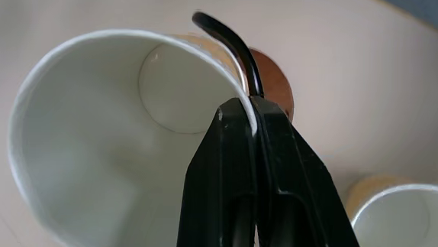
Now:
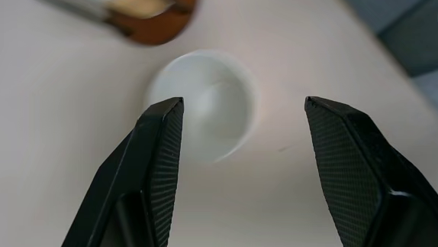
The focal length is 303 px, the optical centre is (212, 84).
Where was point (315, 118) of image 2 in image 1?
on the gripper
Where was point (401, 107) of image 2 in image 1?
out of view
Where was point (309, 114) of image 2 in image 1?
on the gripper
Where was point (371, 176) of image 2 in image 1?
on the gripper
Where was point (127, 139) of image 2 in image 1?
on the gripper
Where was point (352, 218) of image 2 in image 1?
on the gripper
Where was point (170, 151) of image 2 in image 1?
on the gripper
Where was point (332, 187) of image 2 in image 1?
on the gripper
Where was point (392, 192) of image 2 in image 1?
on the gripper
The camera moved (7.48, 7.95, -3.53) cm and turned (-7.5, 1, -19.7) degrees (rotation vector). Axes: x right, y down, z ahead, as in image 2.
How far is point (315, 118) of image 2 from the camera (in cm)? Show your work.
In image 1: it moves with the camera, so can't triangulate
Estimated depth ~ 9.9 cm
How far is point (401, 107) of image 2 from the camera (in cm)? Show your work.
In image 1: out of view, so can't triangulate
Estimated depth ~ 24.8 cm
